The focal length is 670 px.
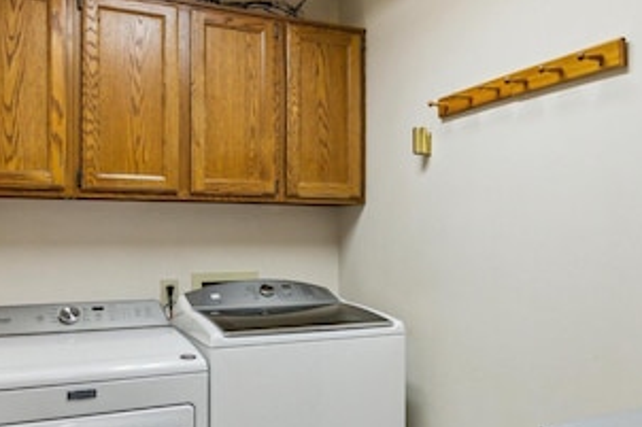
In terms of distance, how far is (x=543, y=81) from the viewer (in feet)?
6.14

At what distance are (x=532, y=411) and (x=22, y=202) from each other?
6.83 ft

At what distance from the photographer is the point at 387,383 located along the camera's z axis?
2.38m

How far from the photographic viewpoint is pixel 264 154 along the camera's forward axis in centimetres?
286

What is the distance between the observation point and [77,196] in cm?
265

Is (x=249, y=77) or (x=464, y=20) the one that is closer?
(x=464, y=20)

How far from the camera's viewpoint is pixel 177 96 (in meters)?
2.74

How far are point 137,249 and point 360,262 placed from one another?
946 mm

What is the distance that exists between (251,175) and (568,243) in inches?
56.5

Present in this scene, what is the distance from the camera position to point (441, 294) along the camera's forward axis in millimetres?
2426

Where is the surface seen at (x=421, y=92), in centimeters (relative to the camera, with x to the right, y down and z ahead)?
(40, -46, 257)

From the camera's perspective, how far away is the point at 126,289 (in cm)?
295

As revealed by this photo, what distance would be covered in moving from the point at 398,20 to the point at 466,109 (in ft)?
2.22

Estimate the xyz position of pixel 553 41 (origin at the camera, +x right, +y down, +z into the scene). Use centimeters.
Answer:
(67, -50, 188)

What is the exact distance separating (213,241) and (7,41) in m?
1.07

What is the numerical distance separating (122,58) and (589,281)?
1896 millimetres

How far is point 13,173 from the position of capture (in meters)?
2.56

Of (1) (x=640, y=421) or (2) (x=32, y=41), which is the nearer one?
(1) (x=640, y=421)

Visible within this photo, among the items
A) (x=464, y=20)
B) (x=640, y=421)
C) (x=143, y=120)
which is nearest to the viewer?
(x=640, y=421)

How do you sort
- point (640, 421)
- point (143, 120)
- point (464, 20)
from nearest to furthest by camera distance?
1. point (640, 421)
2. point (464, 20)
3. point (143, 120)

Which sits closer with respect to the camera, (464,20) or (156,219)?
(464,20)

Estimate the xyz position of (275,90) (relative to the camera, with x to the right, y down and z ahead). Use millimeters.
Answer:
(-171, -505, 2874)

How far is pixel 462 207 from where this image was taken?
7.53 feet
